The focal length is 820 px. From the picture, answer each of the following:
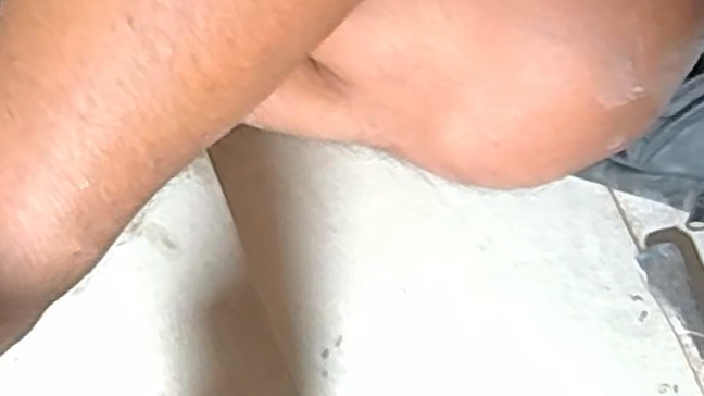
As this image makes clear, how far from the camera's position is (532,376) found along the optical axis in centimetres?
36.5

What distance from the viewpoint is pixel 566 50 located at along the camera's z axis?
256 millimetres

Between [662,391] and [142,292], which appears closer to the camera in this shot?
[662,391]

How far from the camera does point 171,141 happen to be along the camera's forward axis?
270 millimetres

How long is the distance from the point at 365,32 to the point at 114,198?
9.6cm

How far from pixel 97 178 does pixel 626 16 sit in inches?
6.67

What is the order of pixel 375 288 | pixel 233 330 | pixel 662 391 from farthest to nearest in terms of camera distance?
pixel 233 330, pixel 375 288, pixel 662 391

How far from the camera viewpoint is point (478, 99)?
0.281 metres

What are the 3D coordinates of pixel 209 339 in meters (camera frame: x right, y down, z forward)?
(-0.083, 0.087, 0.520)

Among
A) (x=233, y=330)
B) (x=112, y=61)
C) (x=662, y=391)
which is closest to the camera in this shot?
(x=112, y=61)

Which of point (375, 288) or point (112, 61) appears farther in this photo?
point (375, 288)

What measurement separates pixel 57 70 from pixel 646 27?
0.574 ft

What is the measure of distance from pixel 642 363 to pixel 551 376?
4.2 cm

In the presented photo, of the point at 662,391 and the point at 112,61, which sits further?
the point at 662,391

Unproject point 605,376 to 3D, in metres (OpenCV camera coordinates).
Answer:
(0.116, 0.082, 0.357)

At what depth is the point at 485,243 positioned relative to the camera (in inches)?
14.93

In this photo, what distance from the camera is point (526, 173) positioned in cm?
30.0

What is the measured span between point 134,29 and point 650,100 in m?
0.167

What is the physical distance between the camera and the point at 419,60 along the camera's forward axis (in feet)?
0.927

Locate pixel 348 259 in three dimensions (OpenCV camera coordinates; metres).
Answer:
(0.000, 0.029, 0.390)

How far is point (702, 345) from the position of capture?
1.096 ft

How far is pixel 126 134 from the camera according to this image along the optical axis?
0.861ft

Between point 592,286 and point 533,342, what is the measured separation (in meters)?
0.038
